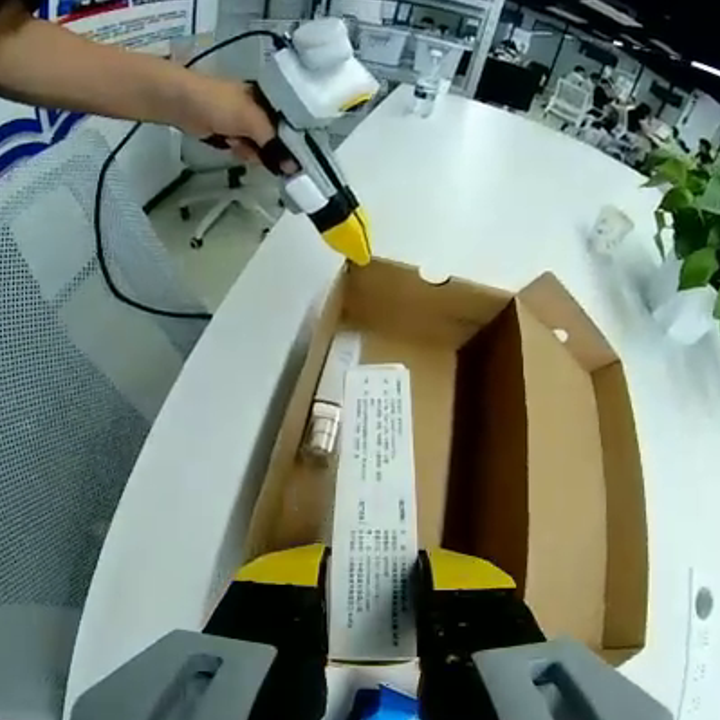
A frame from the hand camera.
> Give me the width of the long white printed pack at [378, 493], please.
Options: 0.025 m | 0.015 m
0.025 m
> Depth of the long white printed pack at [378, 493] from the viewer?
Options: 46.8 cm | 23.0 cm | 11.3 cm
11.3 cm
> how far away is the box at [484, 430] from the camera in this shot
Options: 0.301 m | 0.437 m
0.301 m
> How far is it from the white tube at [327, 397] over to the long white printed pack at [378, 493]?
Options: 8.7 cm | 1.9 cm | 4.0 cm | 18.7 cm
18.7 cm
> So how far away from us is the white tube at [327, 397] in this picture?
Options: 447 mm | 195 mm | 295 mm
295 mm
